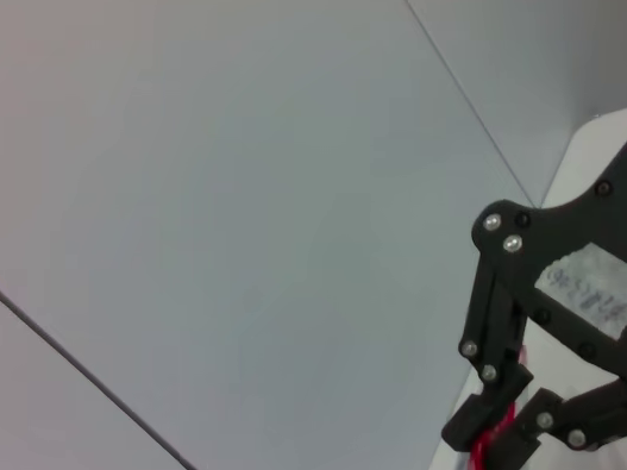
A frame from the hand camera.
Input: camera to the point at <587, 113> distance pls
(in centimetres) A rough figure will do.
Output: 85
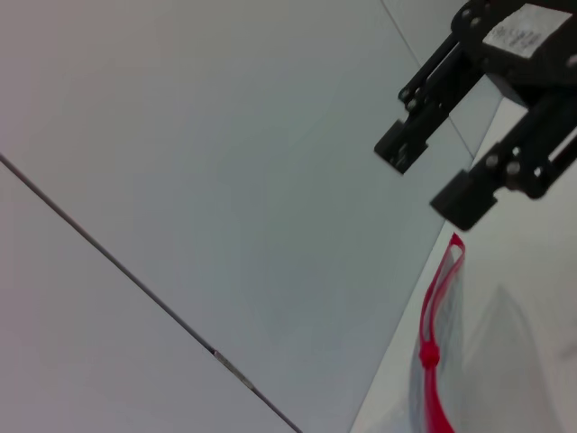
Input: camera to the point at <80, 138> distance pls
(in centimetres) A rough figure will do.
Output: 36
